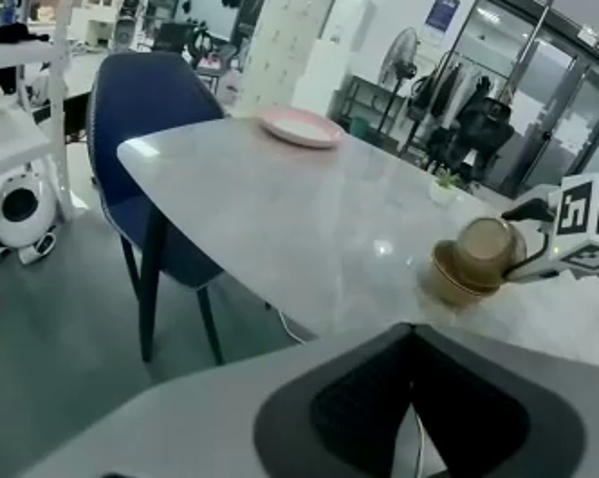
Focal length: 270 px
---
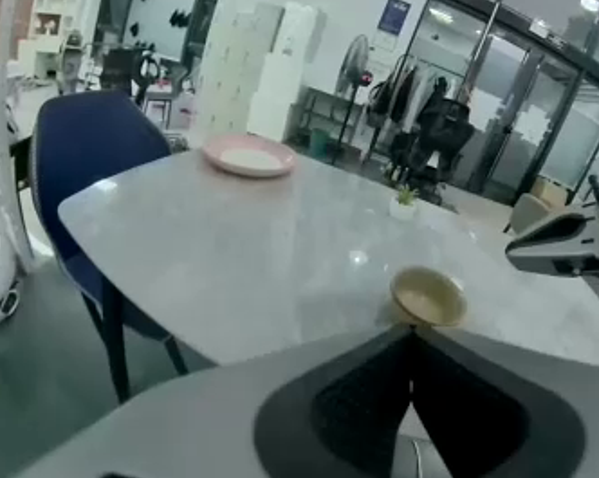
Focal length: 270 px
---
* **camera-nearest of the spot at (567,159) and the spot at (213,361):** The spot at (213,361)
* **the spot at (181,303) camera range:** 0.36m
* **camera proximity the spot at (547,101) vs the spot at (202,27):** The spot at (547,101)
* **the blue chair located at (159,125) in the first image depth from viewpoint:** 0.74m
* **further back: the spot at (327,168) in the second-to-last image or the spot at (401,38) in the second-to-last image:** The spot at (401,38) in the second-to-last image
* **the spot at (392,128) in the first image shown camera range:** 3.37m
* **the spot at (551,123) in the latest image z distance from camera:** 2.63m
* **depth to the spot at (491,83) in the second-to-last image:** 2.46m
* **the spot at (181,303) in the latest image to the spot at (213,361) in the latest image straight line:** 0.09m
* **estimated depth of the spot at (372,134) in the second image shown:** 3.44m
